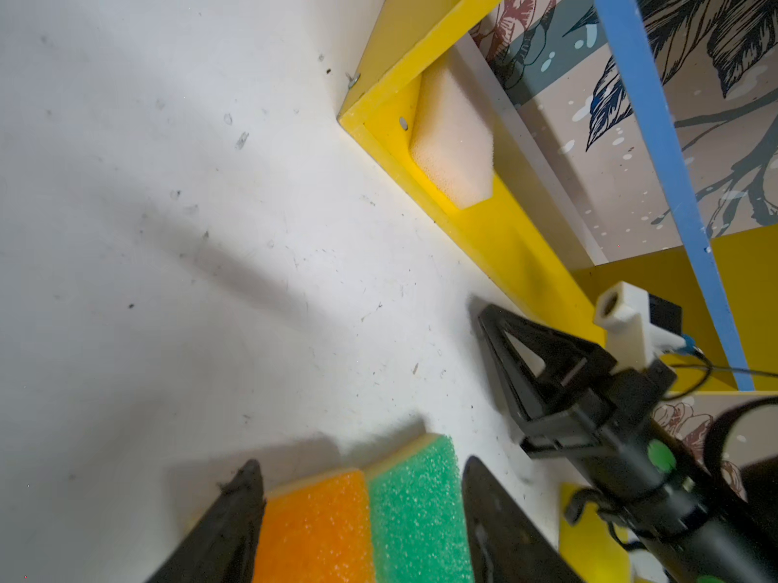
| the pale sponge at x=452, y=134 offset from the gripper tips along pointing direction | 8in |
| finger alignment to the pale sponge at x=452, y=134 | right: 3in, then up: 3in |
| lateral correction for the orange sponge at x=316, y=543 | left |
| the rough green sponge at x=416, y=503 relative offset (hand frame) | right: 1in, then down: 3in, then forward: 2in |
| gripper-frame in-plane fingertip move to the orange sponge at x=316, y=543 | left: 1in, then down: 2in |
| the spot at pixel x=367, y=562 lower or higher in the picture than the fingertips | lower |
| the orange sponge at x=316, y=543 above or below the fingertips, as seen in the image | below |
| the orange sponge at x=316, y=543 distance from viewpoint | 5in |
